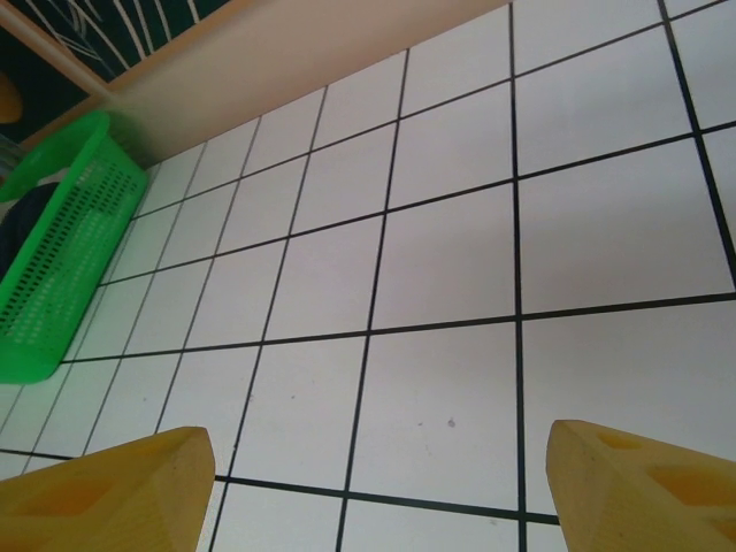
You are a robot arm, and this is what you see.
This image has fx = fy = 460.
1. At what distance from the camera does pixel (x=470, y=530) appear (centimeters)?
21.7
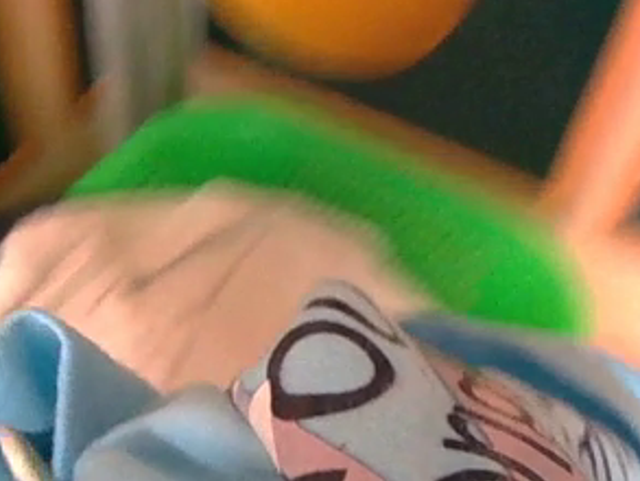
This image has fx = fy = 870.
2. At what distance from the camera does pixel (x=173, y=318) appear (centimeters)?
41.8
